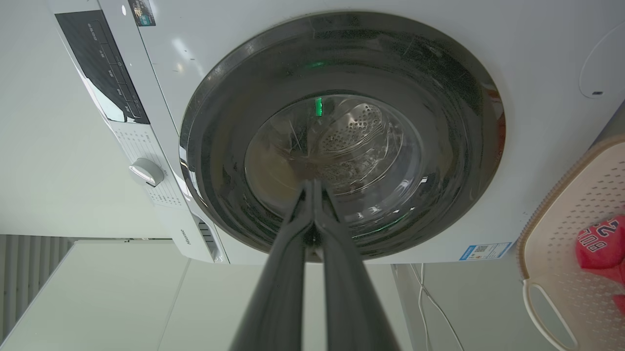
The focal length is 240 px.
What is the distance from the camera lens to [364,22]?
10.47 inches

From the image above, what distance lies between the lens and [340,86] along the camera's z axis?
0.981ft

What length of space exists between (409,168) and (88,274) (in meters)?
1.733

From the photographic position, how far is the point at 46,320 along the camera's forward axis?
1.104 meters

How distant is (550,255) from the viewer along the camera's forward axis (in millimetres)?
419

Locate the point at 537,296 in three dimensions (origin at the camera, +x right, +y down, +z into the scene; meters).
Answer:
(0.406, 0.221, 0.409)

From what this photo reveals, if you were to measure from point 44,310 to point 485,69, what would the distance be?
77.55 inches

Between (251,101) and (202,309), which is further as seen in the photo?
(202,309)

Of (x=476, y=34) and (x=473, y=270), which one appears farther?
(x=473, y=270)

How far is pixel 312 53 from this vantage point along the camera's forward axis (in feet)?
0.890

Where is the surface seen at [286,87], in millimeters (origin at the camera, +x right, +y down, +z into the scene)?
(-30, -106, 299)

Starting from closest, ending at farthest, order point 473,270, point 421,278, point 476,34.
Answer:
point 476,34 < point 473,270 < point 421,278

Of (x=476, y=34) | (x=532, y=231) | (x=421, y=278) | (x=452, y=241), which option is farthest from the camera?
(x=421, y=278)

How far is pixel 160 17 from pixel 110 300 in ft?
4.855

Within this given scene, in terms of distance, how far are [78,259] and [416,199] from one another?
183.0 cm

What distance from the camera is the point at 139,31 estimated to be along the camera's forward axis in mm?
303

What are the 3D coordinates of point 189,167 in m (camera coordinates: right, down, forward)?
(-0.192, -0.008, 0.384)

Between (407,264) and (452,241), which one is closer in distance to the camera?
(452,241)

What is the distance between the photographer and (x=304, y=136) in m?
0.420

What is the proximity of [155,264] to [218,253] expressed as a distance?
0.998m

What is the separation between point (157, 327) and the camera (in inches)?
43.18

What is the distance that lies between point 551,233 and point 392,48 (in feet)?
1.413

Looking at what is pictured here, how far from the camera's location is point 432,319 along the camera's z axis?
104.2 cm
